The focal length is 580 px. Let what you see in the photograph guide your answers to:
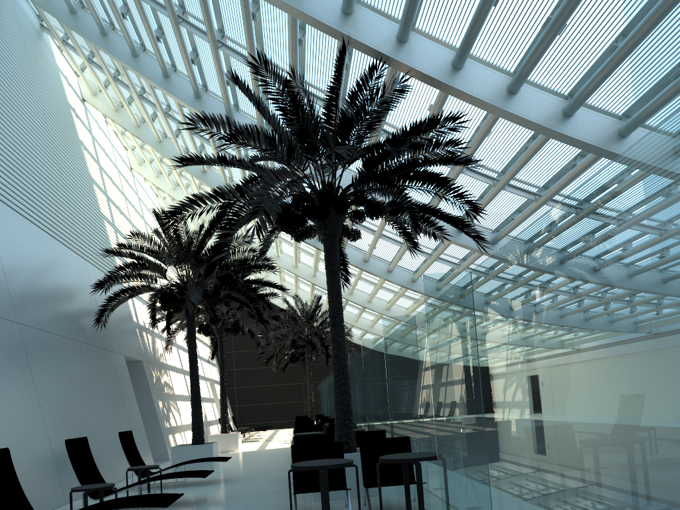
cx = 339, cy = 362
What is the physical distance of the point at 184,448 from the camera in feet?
45.7

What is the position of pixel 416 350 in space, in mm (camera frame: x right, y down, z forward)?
(1147, -178, 8735)

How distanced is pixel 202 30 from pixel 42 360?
750 centimetres

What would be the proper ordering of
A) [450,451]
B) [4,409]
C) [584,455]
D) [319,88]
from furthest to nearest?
[319,88]
[4,409]
[450,451]
[584,455]

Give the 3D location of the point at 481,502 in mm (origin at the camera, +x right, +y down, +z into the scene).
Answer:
(1408, 1393, 5775)

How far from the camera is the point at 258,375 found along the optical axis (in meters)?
39.3

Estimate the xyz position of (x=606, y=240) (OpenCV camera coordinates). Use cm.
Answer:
(156, -71, 339)

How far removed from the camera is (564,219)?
3.89 meters

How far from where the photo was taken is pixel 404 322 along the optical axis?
8.75m

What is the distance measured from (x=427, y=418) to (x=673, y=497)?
543cm

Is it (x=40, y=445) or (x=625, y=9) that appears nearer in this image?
(x=40, y=445)

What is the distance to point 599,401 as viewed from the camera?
3.59 meters

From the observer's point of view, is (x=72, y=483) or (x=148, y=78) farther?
(x=148, y=78)

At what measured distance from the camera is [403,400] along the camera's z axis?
866 cm

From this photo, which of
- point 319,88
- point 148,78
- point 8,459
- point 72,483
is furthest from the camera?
point 148,78

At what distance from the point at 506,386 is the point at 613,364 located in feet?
5.79

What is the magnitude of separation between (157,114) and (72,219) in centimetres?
627

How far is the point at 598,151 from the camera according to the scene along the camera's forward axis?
9320 mm

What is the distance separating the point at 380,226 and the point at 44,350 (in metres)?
9.97

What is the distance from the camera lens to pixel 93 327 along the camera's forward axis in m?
14.4

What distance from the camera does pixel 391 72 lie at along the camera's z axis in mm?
9930

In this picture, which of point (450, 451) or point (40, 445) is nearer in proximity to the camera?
point (450, 451)

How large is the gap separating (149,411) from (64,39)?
1187cm
